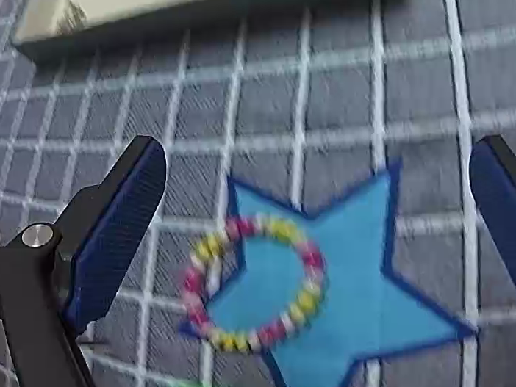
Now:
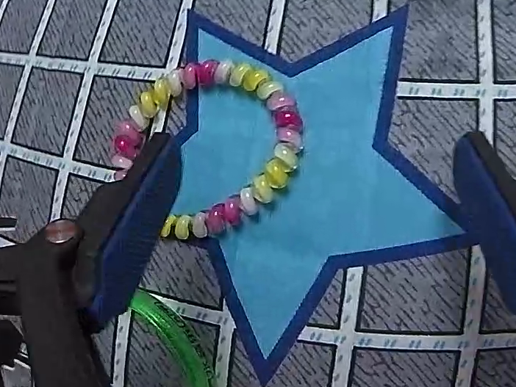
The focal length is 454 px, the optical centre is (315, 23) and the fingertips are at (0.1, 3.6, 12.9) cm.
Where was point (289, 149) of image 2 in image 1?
[315, 280]
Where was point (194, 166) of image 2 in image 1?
[245, 296]
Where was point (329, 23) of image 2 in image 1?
[339, 175]
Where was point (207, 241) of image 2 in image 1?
[262, 351]
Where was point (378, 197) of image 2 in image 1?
[386, 311]
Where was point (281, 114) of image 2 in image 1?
[307, 255]
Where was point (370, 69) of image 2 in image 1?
[373, 212]
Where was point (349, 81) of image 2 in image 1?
[358, 223]
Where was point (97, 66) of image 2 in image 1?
[159, 220]
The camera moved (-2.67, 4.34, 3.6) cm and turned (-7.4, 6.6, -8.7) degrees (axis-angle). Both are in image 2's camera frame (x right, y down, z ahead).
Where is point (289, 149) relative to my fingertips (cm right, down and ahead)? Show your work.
In image 1: (315, 280)
Lens distortion: too large to triangulate
Depth ≈ 14.5 cm
Right of the camera = (x - centre x) * depth / focal length = (289 - 315) * 14.5 / 454 = -0.8 cm
Down from the camera = (y - centre y) * depth / focal length = (149 - 23) * 14.5 / 454 = 4.0 cm
From the fingertips = (right, down, depth) - fingertips = (-0.8, 4.0, 14.5) - (0.1, 3.6, 12.9) = (-0.9, 0.4, 1.6) cm
Would closing now pinch that exact spot? maybe
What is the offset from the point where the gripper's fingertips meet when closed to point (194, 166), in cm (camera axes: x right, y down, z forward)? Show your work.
In image 1: (245, 296)
Lens distortion: too large to triangulate
Depth ≈ 15.3 cm
Right of the camera ≈ -4.3 cm
Down from the camera ≈ 5.1 cm
From the fingertips = (right, down, depth) - fingertips = (-4.3, 5.1, 15.3) - (0.1, 3.6, 12.9) = (-4.4, 1.5, 2.4) cm
Would closing now pinch that exact spot? no
